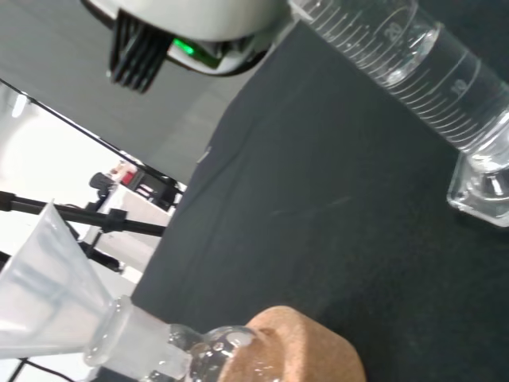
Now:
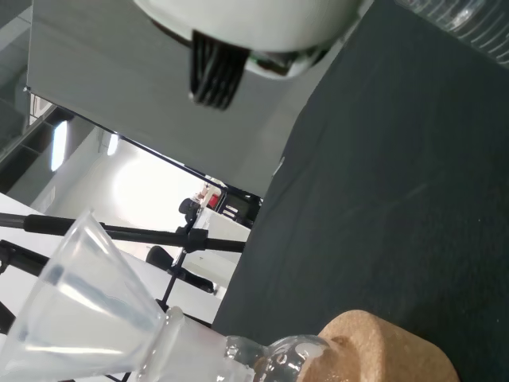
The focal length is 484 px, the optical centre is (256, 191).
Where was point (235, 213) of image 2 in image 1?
[150, 193]
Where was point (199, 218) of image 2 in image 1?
[112, 195]
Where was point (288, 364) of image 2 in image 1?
[222, 351]
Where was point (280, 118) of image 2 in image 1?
[206, 104]
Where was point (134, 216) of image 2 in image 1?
[38, 186]
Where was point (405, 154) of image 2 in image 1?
[330, 166]
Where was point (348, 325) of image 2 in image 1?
[275, 319]
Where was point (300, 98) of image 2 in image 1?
[228, 86]
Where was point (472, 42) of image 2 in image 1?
[403, 97]
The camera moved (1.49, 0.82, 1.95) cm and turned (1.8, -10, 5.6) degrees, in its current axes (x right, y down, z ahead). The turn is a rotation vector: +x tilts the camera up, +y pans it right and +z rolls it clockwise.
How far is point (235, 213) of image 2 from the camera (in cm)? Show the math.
Same point in image 1: (150, 193)
Lens distortion: small
Corrected for the turn = (150, 193) rotated by (-1.8, 10, -5.6) degrees = (237, 214)
Disparity in x = 237 - 235 = 2 px, too small to triangulate
Depth ≈ 323.8 cm
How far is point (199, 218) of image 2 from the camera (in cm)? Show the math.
Same point in image 1: (112, 195)
Lens distortion: small
Corrected for the turn = (112, 195) rotated by (-1.8, 10, -5.6) degrees = (202, 219)
Disparity in x = 202 - 199 = 3 px, too small to triangulate
Depth ≈ 277.3 cm
